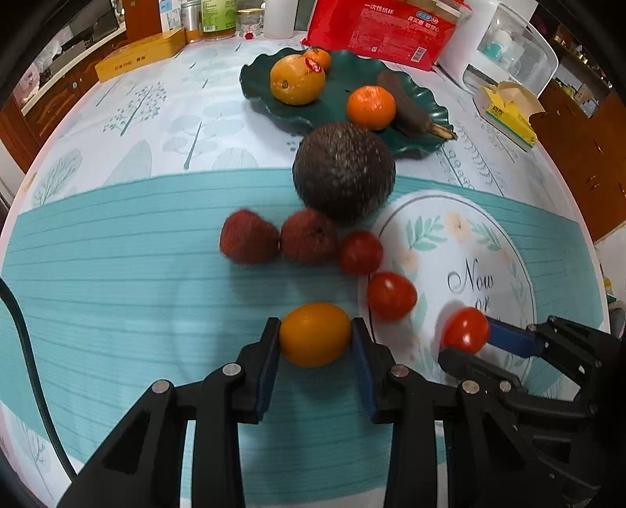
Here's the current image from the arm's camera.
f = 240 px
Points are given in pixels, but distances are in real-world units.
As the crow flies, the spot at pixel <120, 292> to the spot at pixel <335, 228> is 14.2 cm.
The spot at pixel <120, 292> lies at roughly 11.8 cm from the camera.
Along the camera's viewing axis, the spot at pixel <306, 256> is 12.3 cm out.
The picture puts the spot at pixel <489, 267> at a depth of 16.9 cm.
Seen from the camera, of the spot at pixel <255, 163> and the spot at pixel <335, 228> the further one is the spot at pixel <255, 163>.
